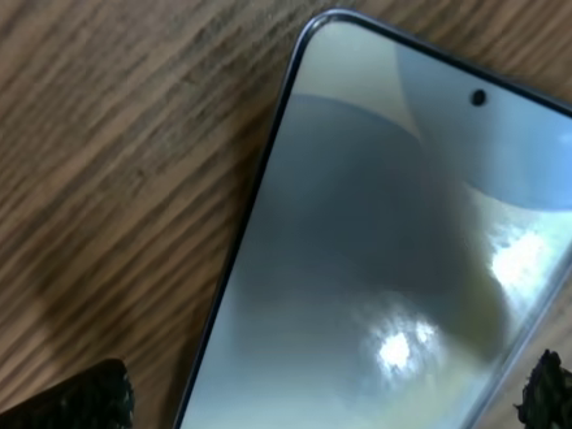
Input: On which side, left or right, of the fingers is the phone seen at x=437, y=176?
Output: Right.
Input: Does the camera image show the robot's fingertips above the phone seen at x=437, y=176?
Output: No.
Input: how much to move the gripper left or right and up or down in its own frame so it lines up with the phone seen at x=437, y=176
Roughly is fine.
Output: Right: 2 centimetres, up: 4 centimetres.
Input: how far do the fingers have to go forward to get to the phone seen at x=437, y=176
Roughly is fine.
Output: 2 centimetres.
